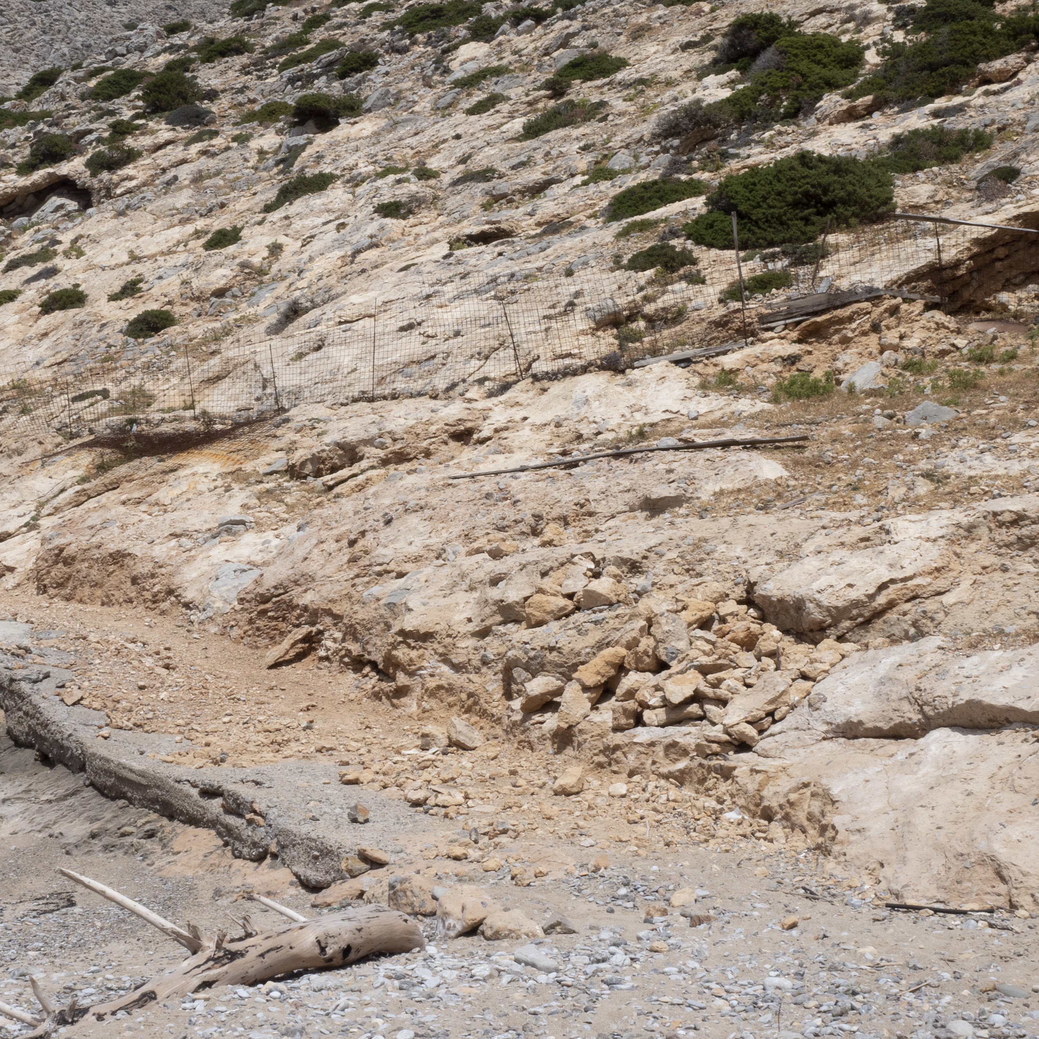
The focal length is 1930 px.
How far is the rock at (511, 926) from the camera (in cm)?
685.0
